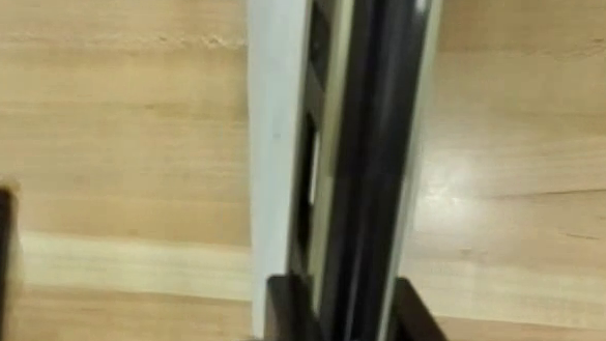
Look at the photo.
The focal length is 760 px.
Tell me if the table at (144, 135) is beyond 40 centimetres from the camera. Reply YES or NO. NO
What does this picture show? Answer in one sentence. It is a blurry close-up of a long object with white, beige and black strips over a light wooden surface.
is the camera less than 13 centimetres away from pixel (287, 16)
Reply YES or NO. NO
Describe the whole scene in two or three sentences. A long object made up of white, beige and glossy black strips runs up the middle of the view, over a light wood-grain surface. Dark shapes, probably parts of the gripper, show at the bottom, and another dark shape is partly visible at the left edge. The image is blurry, and light reflects off the wood on the right.
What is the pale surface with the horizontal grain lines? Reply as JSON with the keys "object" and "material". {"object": "tabletop", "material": "wood or wood-look"}
